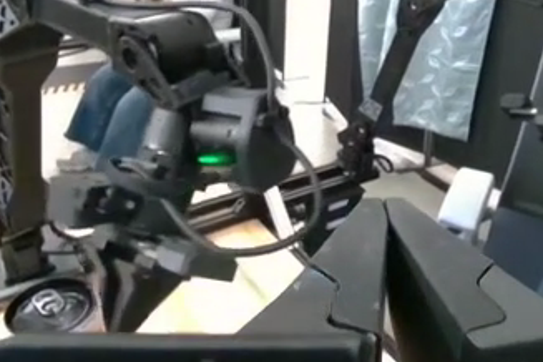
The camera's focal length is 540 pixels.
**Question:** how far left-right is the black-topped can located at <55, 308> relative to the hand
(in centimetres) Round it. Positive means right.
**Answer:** -19

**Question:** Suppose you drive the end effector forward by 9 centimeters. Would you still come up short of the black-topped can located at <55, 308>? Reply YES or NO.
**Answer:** YES

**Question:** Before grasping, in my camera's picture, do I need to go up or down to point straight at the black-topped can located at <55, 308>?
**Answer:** down

